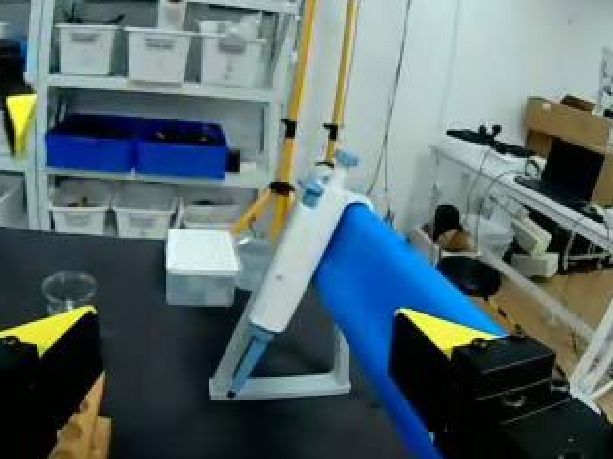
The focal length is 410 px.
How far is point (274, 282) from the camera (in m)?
0.291
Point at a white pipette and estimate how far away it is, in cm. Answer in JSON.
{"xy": [289, 247], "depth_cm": 28.6}
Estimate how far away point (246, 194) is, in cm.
242.8
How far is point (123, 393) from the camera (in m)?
0.394
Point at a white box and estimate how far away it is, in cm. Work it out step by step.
Location: (204, 266)
Edge pixels: (164, 266), (241, 266)
Size in the image = 241 - 164 = 77 px
Physical size ~ 10.9 cm
Depth = focal length * physical size / size in the image = 410 * 10.9 / 77 = 58.0 cm
